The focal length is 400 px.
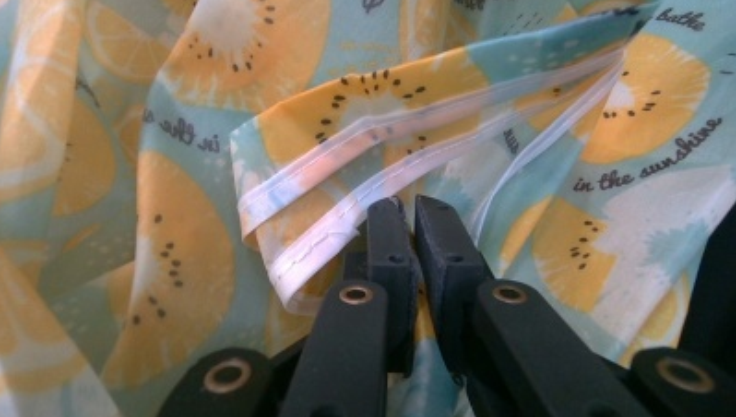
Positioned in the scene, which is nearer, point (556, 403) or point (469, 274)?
point (556, 403)

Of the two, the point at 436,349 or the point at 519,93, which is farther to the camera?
the point at 519,93

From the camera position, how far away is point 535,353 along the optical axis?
5.8 centimetres

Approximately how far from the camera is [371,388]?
2.08 inches

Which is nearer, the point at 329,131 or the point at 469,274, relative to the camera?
the point at 469,274

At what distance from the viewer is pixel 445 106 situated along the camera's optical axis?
0.337 ft

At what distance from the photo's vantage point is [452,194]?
10.7cm

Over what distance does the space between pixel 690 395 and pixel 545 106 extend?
0.077m

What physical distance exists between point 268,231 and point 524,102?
7.5 centimetres

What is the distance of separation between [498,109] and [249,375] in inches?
3.43

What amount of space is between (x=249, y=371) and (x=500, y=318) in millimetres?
39

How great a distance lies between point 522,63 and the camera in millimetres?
101

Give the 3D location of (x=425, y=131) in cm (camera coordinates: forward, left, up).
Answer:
(10.5, -1.5, 2.0)

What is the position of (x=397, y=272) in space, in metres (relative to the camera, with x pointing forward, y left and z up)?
(0.077, -0.006, -0.012)

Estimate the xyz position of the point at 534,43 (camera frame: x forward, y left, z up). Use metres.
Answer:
(0.099, -0.041, 0.041)

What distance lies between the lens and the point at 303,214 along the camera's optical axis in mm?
99

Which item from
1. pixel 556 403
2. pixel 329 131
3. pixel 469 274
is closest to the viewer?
pixel 556 403

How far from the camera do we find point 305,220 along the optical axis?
0.099m

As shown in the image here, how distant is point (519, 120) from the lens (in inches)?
4.25

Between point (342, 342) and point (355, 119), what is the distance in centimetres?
5.9

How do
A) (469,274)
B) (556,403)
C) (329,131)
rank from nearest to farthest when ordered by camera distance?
(556,403) → (469,274) → (329,131)

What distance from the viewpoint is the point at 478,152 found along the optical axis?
109 mm
